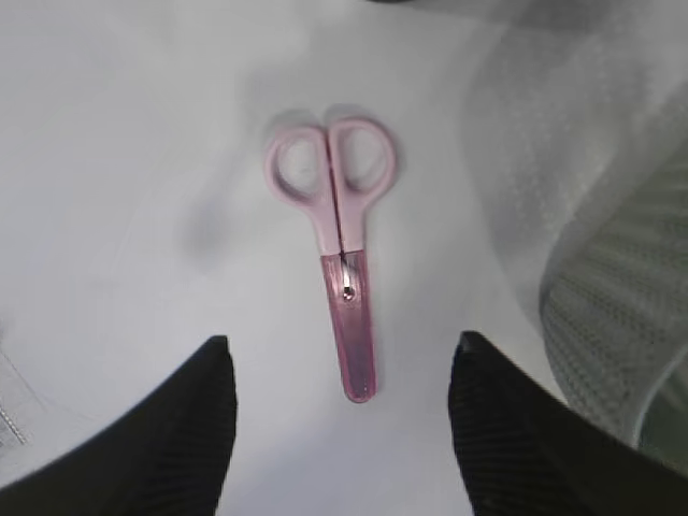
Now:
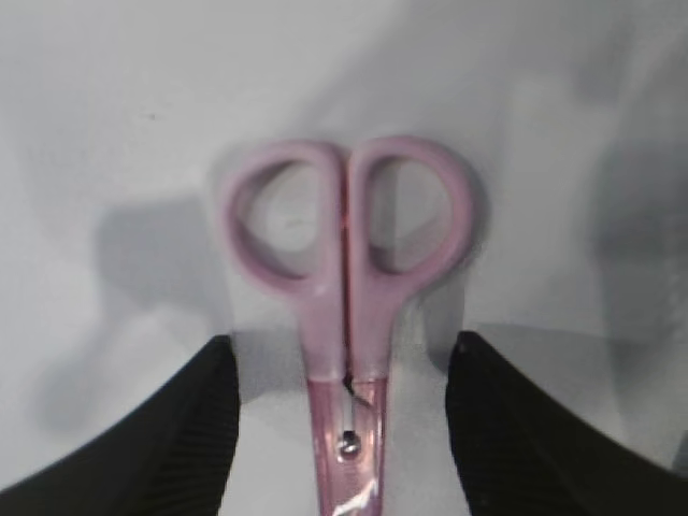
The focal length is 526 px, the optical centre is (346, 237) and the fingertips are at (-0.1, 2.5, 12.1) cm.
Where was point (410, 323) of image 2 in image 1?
[373, 221]
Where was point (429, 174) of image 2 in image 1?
[371, 137]
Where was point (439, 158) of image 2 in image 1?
[376, 127]
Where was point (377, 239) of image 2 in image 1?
[348, 175]
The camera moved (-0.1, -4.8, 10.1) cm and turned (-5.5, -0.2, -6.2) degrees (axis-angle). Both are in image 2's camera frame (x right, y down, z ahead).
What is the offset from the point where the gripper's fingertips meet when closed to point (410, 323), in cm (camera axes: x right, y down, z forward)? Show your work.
Match in image 1: (373, 221)
Lens distortion: small
With the camera's turn undone = (373, 221) rotated by (5.5, 0.2, 6.2) degrees = (379, 173)
Parallax in y = 173 - 323 = -150 px
Pixels from centre = 173 - 237 = -64 px
Depth = (focal length × move down - pixels from centre × move ahead) / parallax = (526 × (-4.8) - (-64) × 10.1) / (-150) = (-2524.8 - (-646.4)) / (-150) = -1878.4 / (-150) = 12.5 cm
Right of the camera = (x - centre x) × depth / focal length = (410 - 346) × 12.5 / 526 = 1.5 cm
Down from the camera = (y - centre y) × depth / focal length = (323 - 237) × 12.5 / 526 = 2.0 cm
Offset = (right, down, depth) - fingertips = (1.5, 2.0, 12.5) - (-0.1, 2.5, 12.1) = (1.6, -0.5, 0.4) cm
Would closing now pinch that exact spot? maybe
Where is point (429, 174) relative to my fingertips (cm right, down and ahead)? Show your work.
Match in image 1: (371, 137)
Lens distortion: small
With the camera's turn undone = (371, 137) rotated by (5.5, 0.2, 6.2) degrees = (387, 87)
Parallax in y = 87 - 174 = -87 px
Pixels from centre = 87 - 237 = -150 px
Depth = (focal length × move down - pixels from centre × move ahead) / parallax = (526 × (-4.8) - (-150) × 10.1) / (-87) = (-2524.8 - (-1515)) / (-87) = -1009.8 / (-87) = 11.6 cm
Right of the camera = (x - centre x) × depth / focal length = (429 - 346) × 11.6 / 526 = 1.8 cm
Down from the camera = (y - centre y) × depth / focal length = (174 - 237) × 11.6 / 526 = -1.4 cm
Offset = (right, down, depth) - fingertips = (1.8, -1.4, 11.6) - (-0.1, 2.5, 12.1) = (1.9, -3.9, -0.5) cm
Would closing now pinch that exact spot? no
